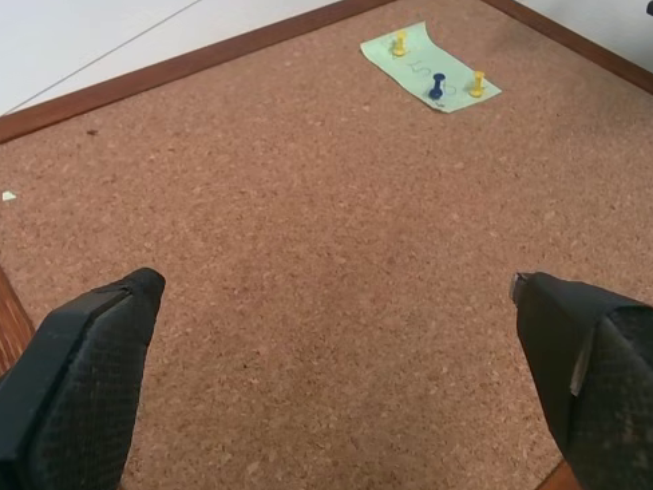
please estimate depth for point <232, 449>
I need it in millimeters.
approx. 170 mm

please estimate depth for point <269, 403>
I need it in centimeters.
approx. 18.1 cm

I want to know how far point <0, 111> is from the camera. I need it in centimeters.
approx. 25.2 cm

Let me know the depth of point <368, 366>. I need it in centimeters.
approx. 19.4 cm

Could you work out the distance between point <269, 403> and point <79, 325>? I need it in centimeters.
approx. 12.0 cm

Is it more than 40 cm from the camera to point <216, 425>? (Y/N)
N

